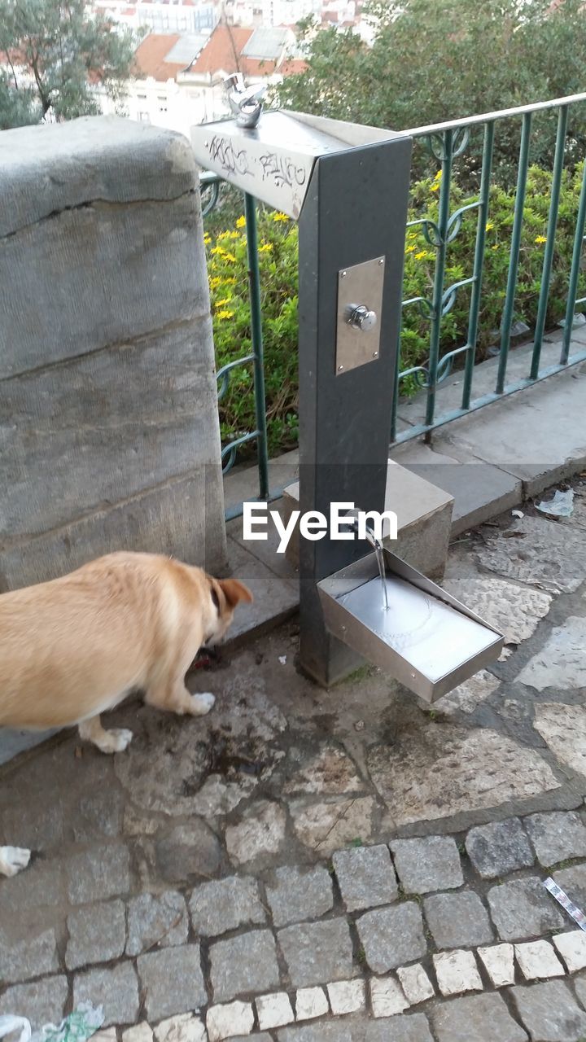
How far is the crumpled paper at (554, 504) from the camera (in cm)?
400.8
